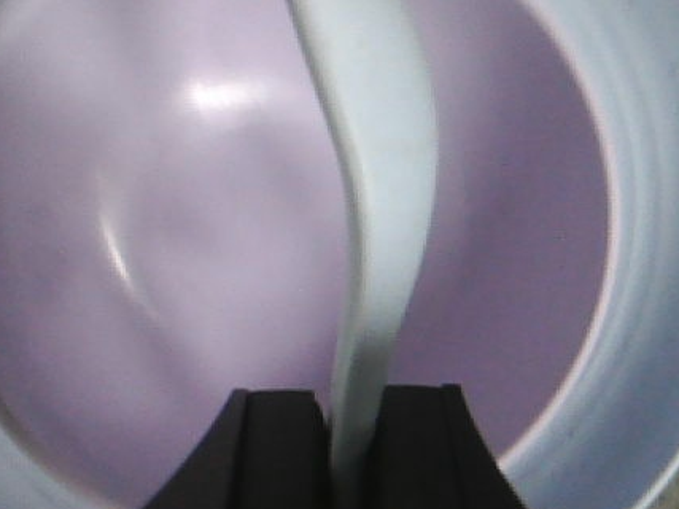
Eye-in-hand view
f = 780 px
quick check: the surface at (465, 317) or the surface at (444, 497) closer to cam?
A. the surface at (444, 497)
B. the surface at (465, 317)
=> A.
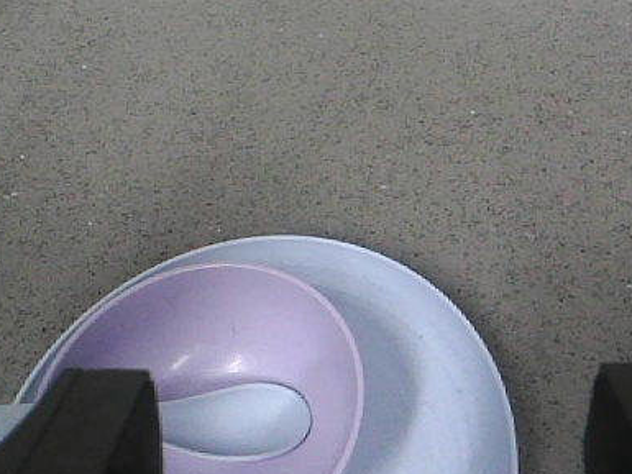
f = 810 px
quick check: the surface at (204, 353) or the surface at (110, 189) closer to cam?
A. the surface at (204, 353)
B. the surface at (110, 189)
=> A.
